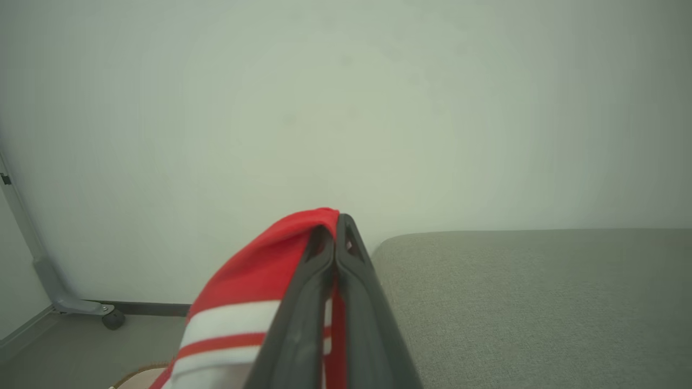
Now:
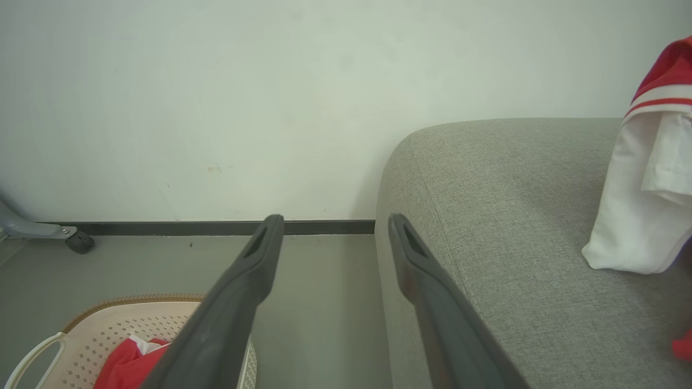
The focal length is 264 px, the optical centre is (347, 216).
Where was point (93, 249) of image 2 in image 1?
[123, 326]
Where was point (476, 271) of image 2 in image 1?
[408, 331]
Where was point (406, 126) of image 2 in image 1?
[382, 235]
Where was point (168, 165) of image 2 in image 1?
[205, 258]
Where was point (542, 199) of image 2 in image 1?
[451, 288]
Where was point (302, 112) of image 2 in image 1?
hidden
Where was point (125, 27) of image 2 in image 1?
[198, 171]
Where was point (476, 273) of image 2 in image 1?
[408, 332]
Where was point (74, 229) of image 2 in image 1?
[112, 307]
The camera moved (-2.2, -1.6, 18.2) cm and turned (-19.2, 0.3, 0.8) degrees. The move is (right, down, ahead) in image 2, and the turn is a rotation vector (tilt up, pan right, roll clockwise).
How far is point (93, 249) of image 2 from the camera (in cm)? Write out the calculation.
Match in image 1: (123, 326)
Lens distortion: too large to triangulate
Estimated depth ≈ 68.1 cm
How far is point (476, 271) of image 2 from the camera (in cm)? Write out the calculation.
Match in image 1: (408, 331)
Lens distortion: small
Corrected for the turn = (408, 331) rotated by (19.2, -0.3, -0.8) degrees = (403, 235)
Disparity in x = 403 - 476 = -73 px
Pixels from centre = 403 - 347 = 56 px
Depth = (focal length · move right - pixels from centre · move ahead) / disparity = (264 · (-2.2) - 56 · 18.2) / (-73) = (-580.8 - 1019.2) / (-73) = -1600 / (-73) = 21.9 cm
